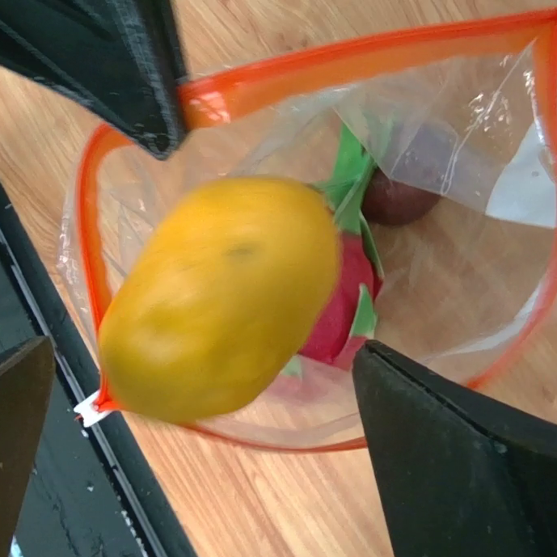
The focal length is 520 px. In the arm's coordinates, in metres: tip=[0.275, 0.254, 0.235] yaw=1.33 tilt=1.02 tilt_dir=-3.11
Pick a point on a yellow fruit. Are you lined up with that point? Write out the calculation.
Yellow fruit: at (220, 297)
Spot straight below the gripper: (199, 349)
Offset right in the image: about 0.010 m
Offset up in the image: about 0.014 m
Image right, in the arm's axes = (cos(yaw), sin(yaw)) = (cos(1.33), sin(1.33)) = (0.238, 0.971)
Image up, in the arm's axes = (-sin(yaw), cos(yaw)) = (-0.971, 0.238)
Move = offset right * image right + offset up * image up = 0.010 * (0.238, 0.971) + 0.014 * (-0.971, 0.238) = (-0.011, 0.013) m
Goal = tip + move = (0.275, 0.254) + (-0.011, 0.013) = (0.264, 0.267) m
Distance to move = sqrt((-0.011)^2 + 0.013^2) = 0.017 m
Lined up (within 0.02 m)? 0.017 < 0.02, so yes
